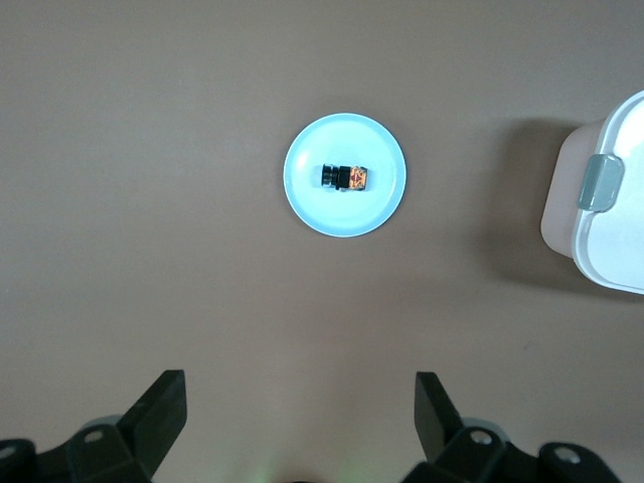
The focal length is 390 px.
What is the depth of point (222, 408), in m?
0.68
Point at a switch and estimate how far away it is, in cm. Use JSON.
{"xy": [344, 177], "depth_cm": 58.4}
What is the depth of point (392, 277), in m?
0.64
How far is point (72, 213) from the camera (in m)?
0.64
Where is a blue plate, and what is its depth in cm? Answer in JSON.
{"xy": [344, 219], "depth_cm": 61.6}
